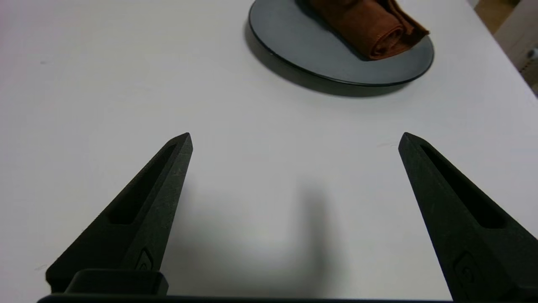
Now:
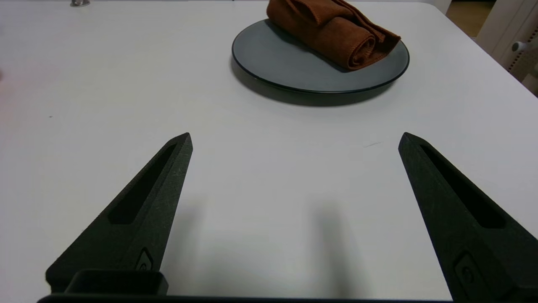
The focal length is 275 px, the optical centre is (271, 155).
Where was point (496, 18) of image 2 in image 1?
[518, 18]
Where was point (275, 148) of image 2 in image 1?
[283, 135]
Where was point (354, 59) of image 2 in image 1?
[377, 49]
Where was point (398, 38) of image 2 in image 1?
[426, 32]
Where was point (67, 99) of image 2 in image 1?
[60, 44]
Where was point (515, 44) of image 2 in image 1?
[531, 51]
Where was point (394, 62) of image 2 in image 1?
[417, 58]
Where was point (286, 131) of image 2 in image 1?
[296, 117]
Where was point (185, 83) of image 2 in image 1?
[194, 46]
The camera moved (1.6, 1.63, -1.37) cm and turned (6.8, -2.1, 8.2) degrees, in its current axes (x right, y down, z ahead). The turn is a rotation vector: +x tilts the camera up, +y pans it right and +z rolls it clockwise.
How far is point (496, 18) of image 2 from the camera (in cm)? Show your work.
Same point in image 1: (518, 18)
Lens distortion: small
Without the rotation = (518, 18) rotated by (-6.8, 2.1, -8.2) degrees = (502, 20)
Shift in x = 502 - 496 = 6 px, too small to triangulate
Estimated depth ~ 127.6 cm
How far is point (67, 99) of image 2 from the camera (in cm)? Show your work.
Same point in image 1: (60, 44)
Lens distortion: small
Without the rotation = (60, 44) rotated by (-6.8, 2.1, -8.2) degrees = (72, 111)
Shift in y = 111 - 99 = 12 px
Pixels from centre = 111 - 155 = -44 px
Depth = (focal length * move down - pixels from centre * move ahead) / shift = (275 * 1.63 - (-44) * (-1.37)) / 12 = (448.25 - 60.28) / 12 = 387.97 / 12 = 32.3 cm
